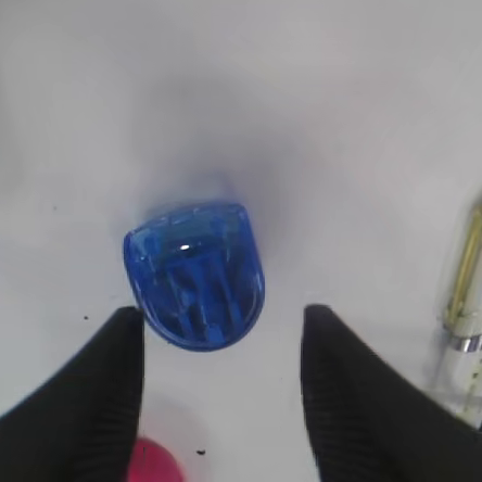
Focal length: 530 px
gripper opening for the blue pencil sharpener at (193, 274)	3.6 centimetres
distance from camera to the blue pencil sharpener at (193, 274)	14.6 centimetres
